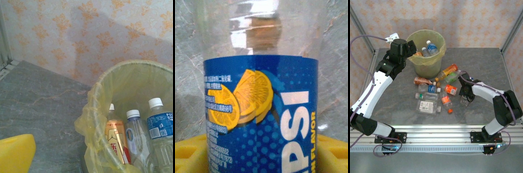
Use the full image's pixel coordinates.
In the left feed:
Input: lateral offset of the orange-labelled bottle at column 116, row 141 from the gripper fingers?
Output: right: 21 millimeters
Input: Lateral offset, tool tip to the Pocari Sweat bottle at column 162, row 137?
Output: right: 115 millimeters
Input: How far is the orange-labelled bottle at column 116, row 141 beyond where the jaws currently end, along the gripper axis?
Output: 162 millimeters
